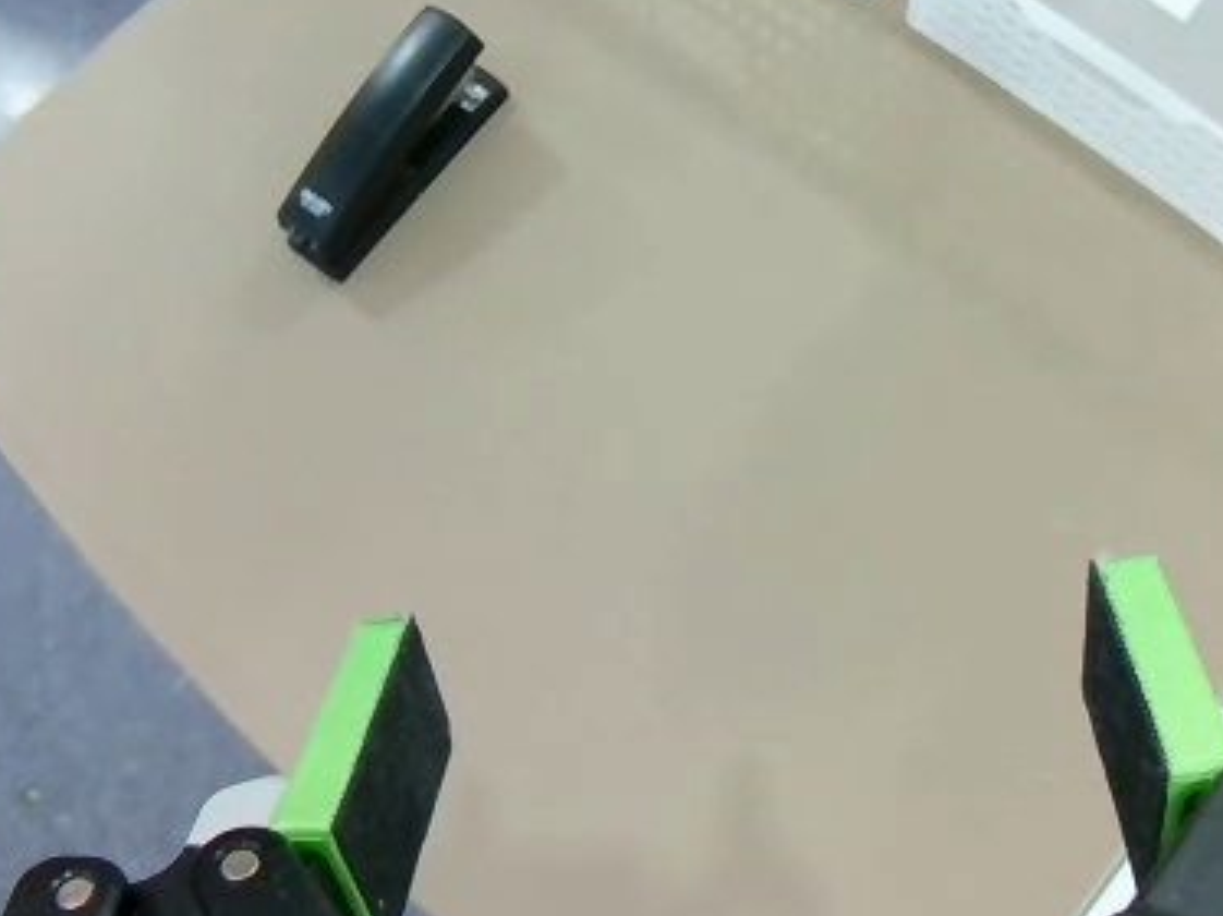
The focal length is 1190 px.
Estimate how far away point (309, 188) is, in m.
0.479
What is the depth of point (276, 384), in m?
0.489
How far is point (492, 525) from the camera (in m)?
0.464
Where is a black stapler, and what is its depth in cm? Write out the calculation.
Pixel: (426, 99)
Endpoints: (296, 246), (477, 40)
Size in pixels = sqrt((477 - 296)**2 + (246 - 40)**2) = 274 px
Physical size ~ 11.5 cm
Depth = focal length * physical size / size in pixels = 1190 * 11.5 / 274 = 49.9 cm
